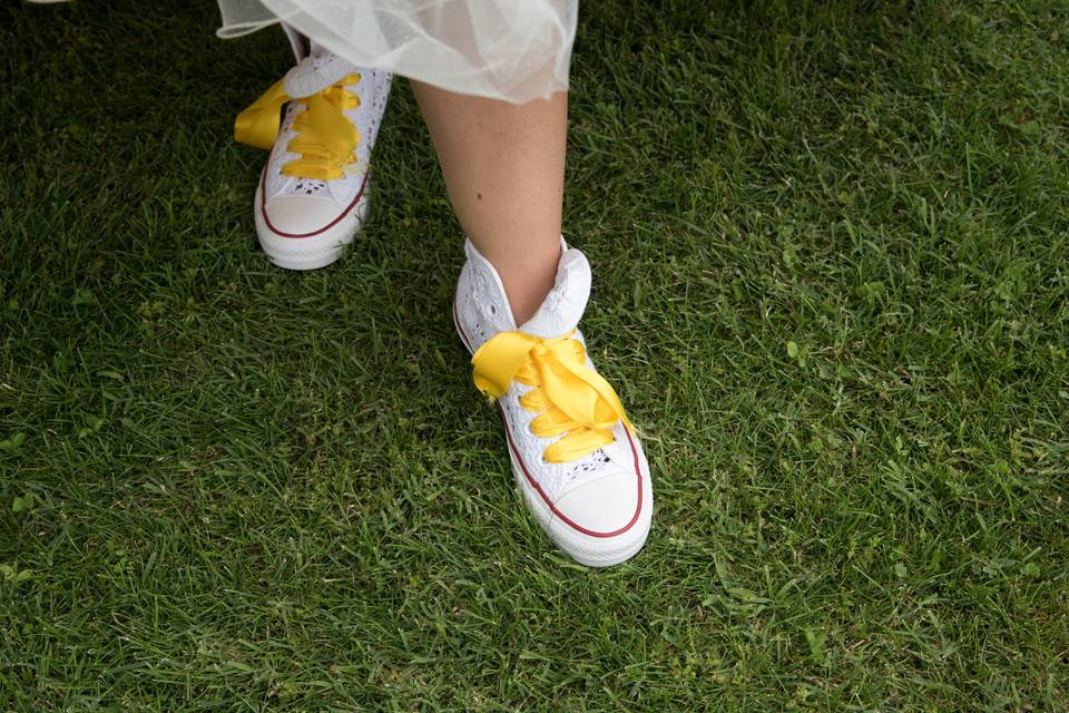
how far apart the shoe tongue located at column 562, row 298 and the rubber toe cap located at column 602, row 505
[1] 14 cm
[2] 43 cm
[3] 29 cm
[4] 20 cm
[1]
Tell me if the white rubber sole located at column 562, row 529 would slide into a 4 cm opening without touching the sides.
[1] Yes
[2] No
[2]
